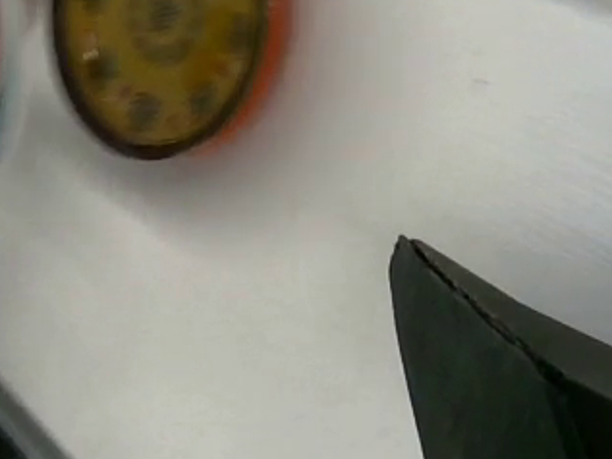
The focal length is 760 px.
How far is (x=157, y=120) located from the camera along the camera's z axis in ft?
1.29

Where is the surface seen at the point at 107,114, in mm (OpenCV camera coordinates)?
(-111, -64, 412)

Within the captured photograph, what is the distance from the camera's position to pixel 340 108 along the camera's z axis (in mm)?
349

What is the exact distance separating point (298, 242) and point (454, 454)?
0.26 meters

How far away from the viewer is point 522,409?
92mm

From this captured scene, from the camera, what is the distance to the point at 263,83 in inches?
14.12

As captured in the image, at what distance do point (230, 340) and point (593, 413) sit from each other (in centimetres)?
34.7

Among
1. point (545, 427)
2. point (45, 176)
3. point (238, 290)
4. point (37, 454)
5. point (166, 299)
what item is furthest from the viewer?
point (37, 454)

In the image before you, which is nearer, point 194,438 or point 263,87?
point 263,87

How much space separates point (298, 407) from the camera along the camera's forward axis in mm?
392

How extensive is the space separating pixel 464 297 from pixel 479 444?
0.067ft

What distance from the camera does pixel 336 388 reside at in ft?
1.23

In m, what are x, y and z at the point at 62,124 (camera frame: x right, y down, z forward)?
(-0.158, -0.068, 0.474)

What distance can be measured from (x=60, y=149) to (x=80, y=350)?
0.440 feet

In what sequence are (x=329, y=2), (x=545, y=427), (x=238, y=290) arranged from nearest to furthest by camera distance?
(x=545, y=427), (x=329, y=2), (x=238, y=290)

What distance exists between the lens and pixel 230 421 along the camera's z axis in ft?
1.39

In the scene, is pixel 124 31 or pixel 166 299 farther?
pixel 166 299

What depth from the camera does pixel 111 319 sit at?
0.47 meters

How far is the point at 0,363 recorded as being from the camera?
56.4 centimetres

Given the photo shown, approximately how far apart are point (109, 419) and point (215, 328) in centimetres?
12.5

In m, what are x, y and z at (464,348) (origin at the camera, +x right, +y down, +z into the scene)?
(0.022, 0.017, 0.112)

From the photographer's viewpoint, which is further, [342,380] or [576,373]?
[342,380]

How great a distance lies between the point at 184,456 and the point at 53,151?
0.21 meters
